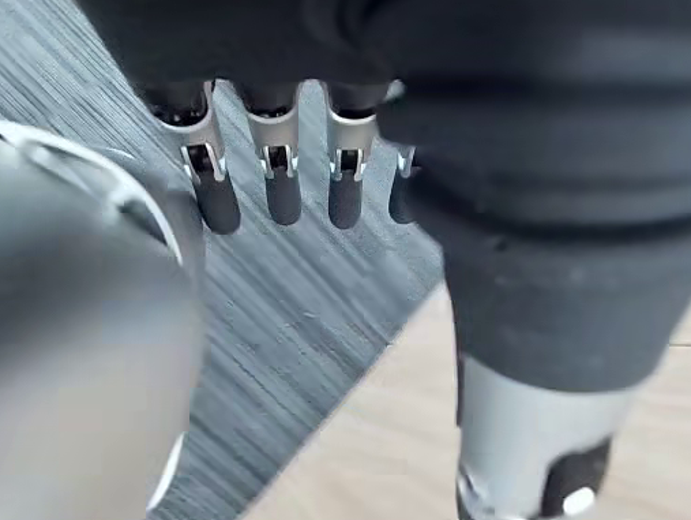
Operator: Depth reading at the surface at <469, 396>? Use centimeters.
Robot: about 6.6 centimeters
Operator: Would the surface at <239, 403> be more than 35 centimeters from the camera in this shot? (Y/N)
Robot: Y
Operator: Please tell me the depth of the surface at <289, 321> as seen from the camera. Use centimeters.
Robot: about 64.1 centimeters
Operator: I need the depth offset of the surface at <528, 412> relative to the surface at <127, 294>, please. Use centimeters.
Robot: about -5.8 centimeters
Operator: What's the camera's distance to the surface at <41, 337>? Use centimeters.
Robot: about 9.7 centimeters
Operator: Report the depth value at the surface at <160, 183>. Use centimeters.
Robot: about 13.8 centimeters
